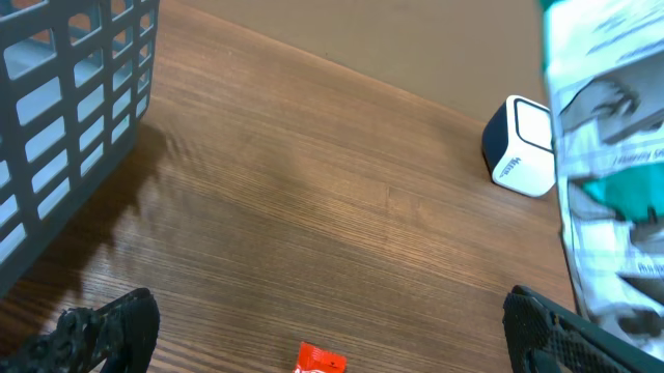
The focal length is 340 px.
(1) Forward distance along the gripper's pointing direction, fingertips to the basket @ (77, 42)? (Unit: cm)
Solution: Close to 10.1 centimeters.
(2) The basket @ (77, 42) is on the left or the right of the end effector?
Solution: Left, as far as I can tell.
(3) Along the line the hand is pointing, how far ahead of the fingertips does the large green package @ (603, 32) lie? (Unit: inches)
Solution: Close to 4.2 inches.
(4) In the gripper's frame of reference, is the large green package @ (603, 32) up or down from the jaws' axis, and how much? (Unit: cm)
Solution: It's 6.9 centimeters up.
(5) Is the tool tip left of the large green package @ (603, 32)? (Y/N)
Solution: Y
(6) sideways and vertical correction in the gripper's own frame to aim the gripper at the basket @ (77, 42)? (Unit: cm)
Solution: Shift 12.1 centimeters left and 6.4 centimeters up.
